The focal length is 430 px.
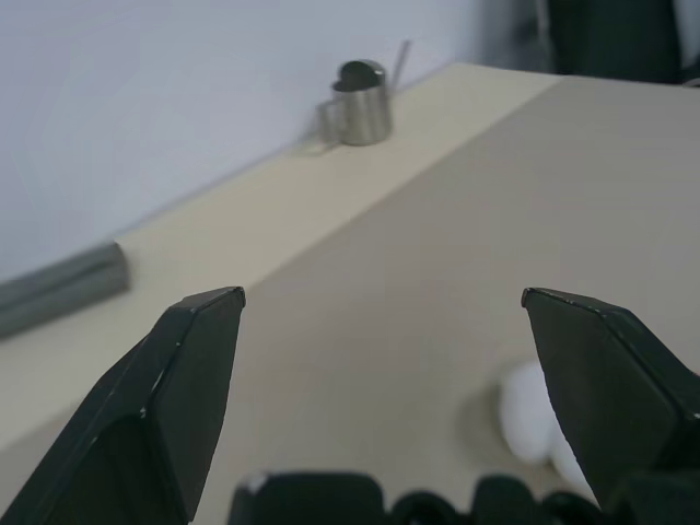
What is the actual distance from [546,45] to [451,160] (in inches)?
19.83

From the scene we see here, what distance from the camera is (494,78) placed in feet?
2.46

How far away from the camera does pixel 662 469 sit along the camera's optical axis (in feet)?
0.20

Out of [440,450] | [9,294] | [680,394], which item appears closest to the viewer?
[680,394]

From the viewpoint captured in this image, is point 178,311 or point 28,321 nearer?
point 178,311

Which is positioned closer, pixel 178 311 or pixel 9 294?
pixel 178 311

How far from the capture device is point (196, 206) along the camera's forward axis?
1.781ft

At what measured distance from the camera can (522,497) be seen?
2.10 inches

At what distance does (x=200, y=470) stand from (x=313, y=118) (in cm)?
65.5

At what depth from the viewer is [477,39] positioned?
2.919 ft

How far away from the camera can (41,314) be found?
403 mm

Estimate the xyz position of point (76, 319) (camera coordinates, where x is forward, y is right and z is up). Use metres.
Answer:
(0.403, -0.262, -0.053)

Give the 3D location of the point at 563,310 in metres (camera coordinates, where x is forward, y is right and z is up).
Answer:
(0.088, 0.042, -0.009)

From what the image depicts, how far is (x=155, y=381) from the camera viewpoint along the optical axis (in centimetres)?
6.3

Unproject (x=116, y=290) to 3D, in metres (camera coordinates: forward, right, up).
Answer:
(0.427, -0.236, -0.027)

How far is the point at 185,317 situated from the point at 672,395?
0.08 metres

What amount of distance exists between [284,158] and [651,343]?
1.927ft

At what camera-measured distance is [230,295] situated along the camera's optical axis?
96 mm

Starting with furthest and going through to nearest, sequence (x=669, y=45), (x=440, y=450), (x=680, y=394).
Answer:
1. (x=669, y=45)
2. (x=440, y=450)
3. (x=680, y=394)

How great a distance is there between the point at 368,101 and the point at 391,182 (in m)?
0.16

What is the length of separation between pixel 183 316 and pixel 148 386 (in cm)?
1.6

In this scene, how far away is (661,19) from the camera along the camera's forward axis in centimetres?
83.2

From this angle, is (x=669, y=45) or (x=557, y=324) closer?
(x=557, y=324)
